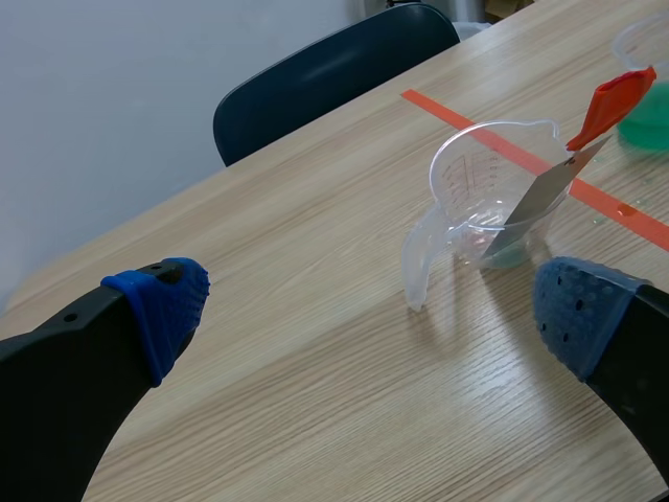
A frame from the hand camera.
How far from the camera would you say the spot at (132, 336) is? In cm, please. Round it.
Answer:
I'd say 9 cm.
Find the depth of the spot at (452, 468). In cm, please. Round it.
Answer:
25 cm from the camera.
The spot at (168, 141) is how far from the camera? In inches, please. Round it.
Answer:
Its depth is about 35 in.
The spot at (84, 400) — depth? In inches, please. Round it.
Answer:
Roughly 3 in from the viewpoint.
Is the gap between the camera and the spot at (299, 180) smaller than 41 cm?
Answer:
No.
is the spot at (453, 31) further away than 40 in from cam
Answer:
No.
